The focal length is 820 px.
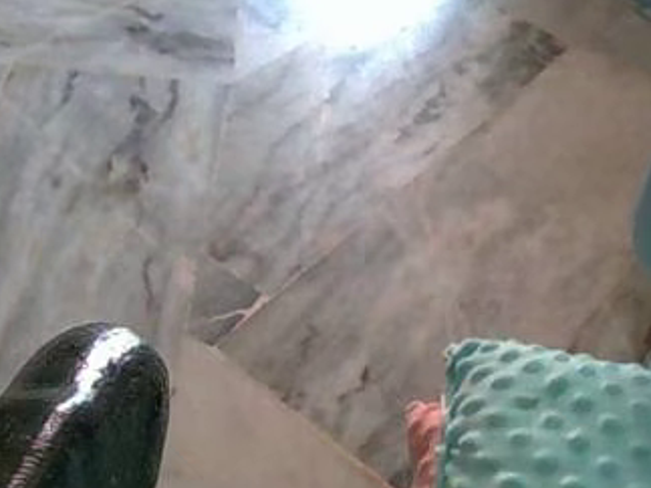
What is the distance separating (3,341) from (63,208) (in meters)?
0.208

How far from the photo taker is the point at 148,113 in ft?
3.949

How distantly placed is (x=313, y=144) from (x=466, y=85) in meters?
0.300

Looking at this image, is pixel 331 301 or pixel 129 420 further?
pixel 331 301

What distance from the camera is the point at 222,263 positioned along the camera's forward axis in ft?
3.398

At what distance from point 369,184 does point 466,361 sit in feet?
2.311

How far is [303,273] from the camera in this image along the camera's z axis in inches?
40.86

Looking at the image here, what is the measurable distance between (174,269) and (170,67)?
0.396 meters

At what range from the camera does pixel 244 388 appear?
91.9 centimetres

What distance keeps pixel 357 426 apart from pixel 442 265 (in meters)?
0.272

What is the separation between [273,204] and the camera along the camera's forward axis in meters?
1.112

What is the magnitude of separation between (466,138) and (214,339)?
1.720ft

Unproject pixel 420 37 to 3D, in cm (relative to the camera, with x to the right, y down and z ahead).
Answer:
(16.1, -34.6, 141.0)

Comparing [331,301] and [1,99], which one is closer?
[331,301]

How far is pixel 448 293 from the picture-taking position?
41.08 inches

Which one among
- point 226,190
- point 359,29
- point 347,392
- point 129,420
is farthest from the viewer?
point 359,29

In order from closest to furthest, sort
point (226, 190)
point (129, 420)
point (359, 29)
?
point (129, 420), point (226, 190), point (359, 29)

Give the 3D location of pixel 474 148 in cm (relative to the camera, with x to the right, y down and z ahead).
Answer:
(22.4, -14.2, 123.6)

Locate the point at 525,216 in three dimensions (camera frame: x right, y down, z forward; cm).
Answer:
(28.2, -3.8, 115.3)

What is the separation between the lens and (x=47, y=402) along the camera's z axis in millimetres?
78

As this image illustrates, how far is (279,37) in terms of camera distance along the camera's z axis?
136.2 cm

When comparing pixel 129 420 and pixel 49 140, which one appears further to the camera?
pixel 49 140

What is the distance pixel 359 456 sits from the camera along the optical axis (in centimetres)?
87.8
